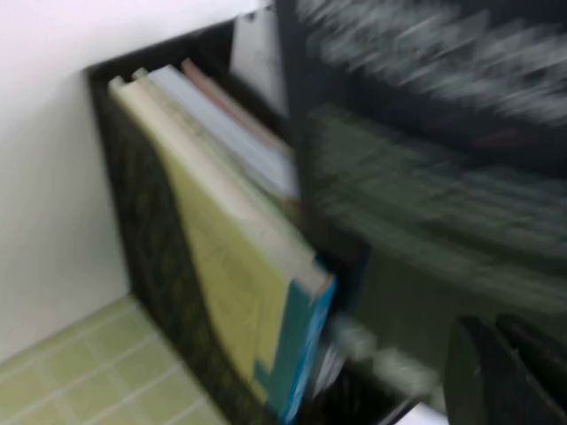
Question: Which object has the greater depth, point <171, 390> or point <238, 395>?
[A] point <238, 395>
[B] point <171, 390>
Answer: [B] point <171, 390>

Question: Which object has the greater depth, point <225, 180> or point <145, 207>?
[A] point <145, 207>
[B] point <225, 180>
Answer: [A] point <145, 207>

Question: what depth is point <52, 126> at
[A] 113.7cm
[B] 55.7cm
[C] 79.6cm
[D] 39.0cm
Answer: [D] 39.0cm

